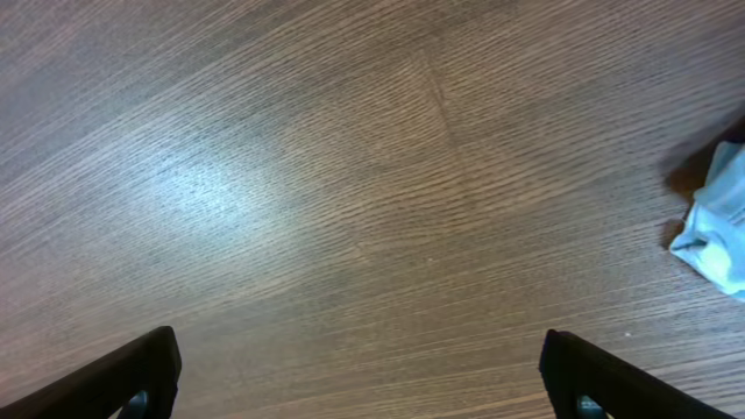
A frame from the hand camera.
Robot, how far are your fingertips from the white cloth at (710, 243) in centimeters? -> 19.3
